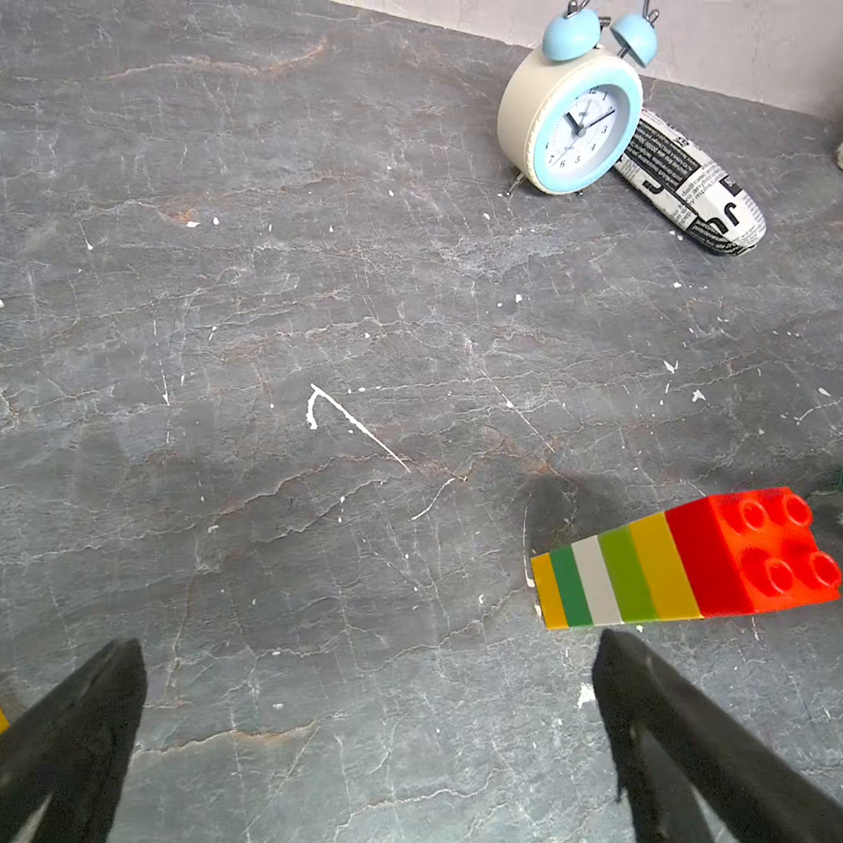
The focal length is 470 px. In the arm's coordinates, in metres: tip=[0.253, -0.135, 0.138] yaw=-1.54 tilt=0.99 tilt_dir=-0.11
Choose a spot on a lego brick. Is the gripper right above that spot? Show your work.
Lego brick: at (664, 574)
Going straight down, the gripper lands at: (311, 676)
Offset right in the image ≈ 0.110 m
Offset up in the image ≈ 0.027 m
Image right, in the arm's axes = (cos(yaw), sin(yaw)) = (cos(-1.54), sin(-1.54)) = (0.031, -1.000)
Image up, in the arm's axes = (-sin(yaw), cos(yaw)) = (1.000, 0.031)
Move = offset right · image right + offset up · image up = 0.110 · (0.031, -1.000) + 0.027 · (1.000, 0.031) = (0.030, -0.109) m
Target = tip + move = (0.253, -0.135) + (0.030, -0.109) = (0.283, -0.244) m
Length of the move = √(0.030² + (-0.109)²) = 0.113 m
Lined up (within 0.02 m)? 0.113 ≥ 0.02, so no
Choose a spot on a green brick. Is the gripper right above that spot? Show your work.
Green brick: at (617, 542)
Going straight down, the gripper lands at: (311, 676)
Offset right in the image ≈ 0.108 m
Offset up in the image ≈ 0.041 m
Image right, in the arm's axes = (cos(yaw), sin(yaw)) = (cos(-1.54), sin(-1.54)) = (0.031, -1.000)
Image up, in the arm's axes = (-sin(yaw), cos(yaw)) = (1.000, 0.031)
Move = offset right · image right + offset up · image up = 0.108 · (0.031, -1.000) + 0.041 · (1.000, 0.031) = (0.044, -0.107) m
Target = tip + move = (0.253, -0.135) + (0.044, -0.107) = (0.297, -0.242) m
Length of the move = √(0.044² + (-0.107)²) = 0.116 m
Lined up (within 0.02 m)? 0.116 ≥ 0.02, so no
